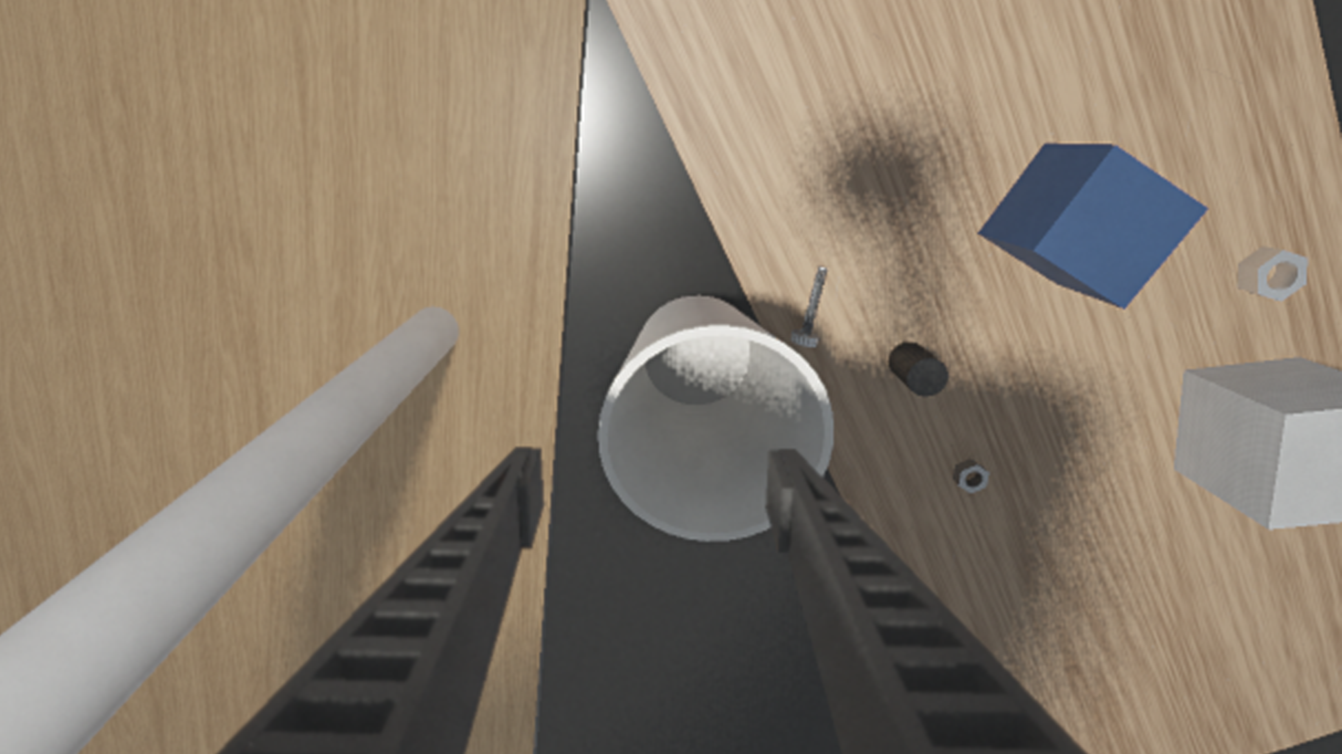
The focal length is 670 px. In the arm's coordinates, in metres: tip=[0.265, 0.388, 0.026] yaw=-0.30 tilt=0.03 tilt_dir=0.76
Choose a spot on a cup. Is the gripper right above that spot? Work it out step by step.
Cup: at (708, 421)
Where the gripper would land: (651, 334)
Error right in the picture ≈ 0.025 m
Error up in the picture ≈ -0.044 m
Picture right, in the arm's axes = (cos(yaw), sin(yaw)) = (cos(-0.30), sin(-0.30)) = (0.955, -0.296)
Picture up, in the arm's axes = (-sin(yaw), cos(yaw)) = (0.296, 0.955)
Move = error right * picture right + error up * picture up = 0.025 * (0.955, -0.296) + (-0.044) * (0.296, 0.955) = (0.011, -0.049) m
New position = tip + move = (0.265, 0.388) + (0.011, -0.049) = (0.276, 0.339) m
Length of the move = sqrt(0.011^2 + (-0.049)^2) = 0.050 m
Lined up (within 0.02 m)? 0.050 >= 0.02, so no
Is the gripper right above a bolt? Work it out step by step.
Bolt: at (810, 315)
Where the gripper would land: (651, 334)
Error right in the picture ≈ 0.069 m
Error up in the picture ≈ 0.001 m
Picture right, in the arm's axes = (cos(yaw), sin(yaw)) = (cos(-0.30), sin(-0.30)) = (0.955, -0.296)
Picture up, in the arm's axes = (-sin(yaw), cos(yaw)) = (0.296, 0.955)
Move = error right * picture right + error up * picture up = 0.069 * (0.955, -0.296) + 0.001 * (0.296, 0.955) = (0.066, -0.019) m
New position = tip + move = (0.265, 0.388) + (0.066, -0.019) = (0.331, 0.369) m
Length of the move = sqrt(0.066^2 + (-0.019)^2) = 0.069 m
Lined up (within 0.02 m)? 0.069 >= 0.02, so no
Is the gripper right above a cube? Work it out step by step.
Cube: at (1265, 438)
Where the gripper would land: (651, 334)
Error right in the picture ≈ 0.240 m
Error up in the picture ≈ -0.040 m
Picture right, in the arm's axes = (cos(yaw), sin(yaw)) = (cos(-0.30), sin(-0.30)) = (0.955, -0.296)
Picture up, in the arm's axes = (-sin(yaw), cos(yaw)) = (0.296, 0.955)
Move = error right * picture right + error up * picture up = 0.240 * (0.955, -0.296) + (-0.040) * (0.296, 0.955) = (0.217, -0.109) m
New position = tip + move = (0.265, 0.388) + (0.217, -0.109) = (0.482, 0.279) m
Length of the move = sqrt(0.217^2 + (-0.109)^2) = 0.243 m
Lined up (within 0.02 m)? 0.243 >= 0.02, so no
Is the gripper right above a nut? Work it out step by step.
Nut: at (971, 483)
Where the gripper would land: (651, 334)
Error right in the picture ≈ 0.150 m
Error up in the picture ≈ -0.081 m
Picture right, in the arm's axes = (cos(yaw), sin(yaw)) = (cos(-0.30), sin(-0.30)) = (0.955, -0.296)
Picture up, in the arm's axes = (-sin(yaw), cos(yaw)) = (0.296, 0.955)
Move = error right * picture right + error up * picture up = 0.150 * (0.955, -0.296) + (-0.081) * (0.296, 0.955) = (0.119, -0.122) m
New position = tip + move = (0.265, 0.388) + (0.119, -0.122) = (0.384, 0.266) m
Length of the move = sqrt(0.119^2 + (-0.122)^2) = 0.170 m
Lined up (within 0.02 m)? 0.170 >= 0.02, so no
